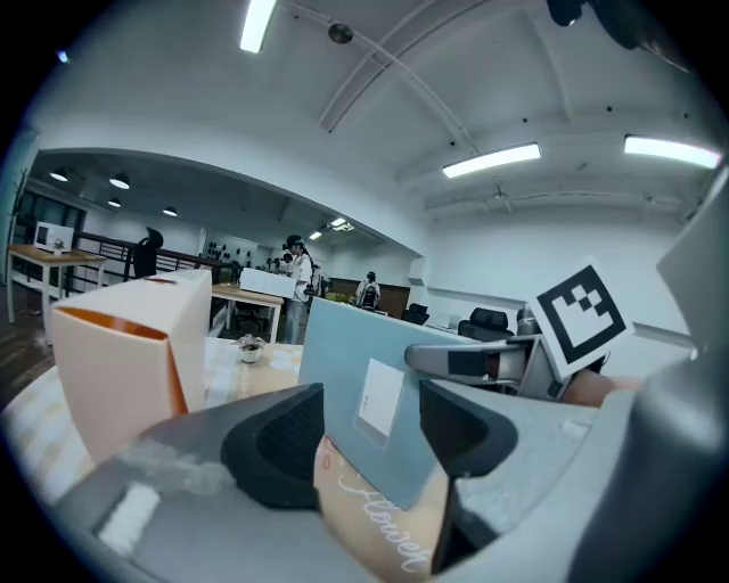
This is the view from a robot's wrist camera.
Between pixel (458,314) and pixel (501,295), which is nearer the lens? Pixel (501,295)
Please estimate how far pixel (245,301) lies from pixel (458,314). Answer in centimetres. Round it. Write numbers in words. Three hundred twenty-three centimetres
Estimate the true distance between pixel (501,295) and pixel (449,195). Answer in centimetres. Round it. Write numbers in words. Two hundred nine centimetres
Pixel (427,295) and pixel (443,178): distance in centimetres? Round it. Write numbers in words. Two hundred twenty-nine centimetres
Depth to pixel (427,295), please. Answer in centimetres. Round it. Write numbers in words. Three hundred fifty-five centimetres
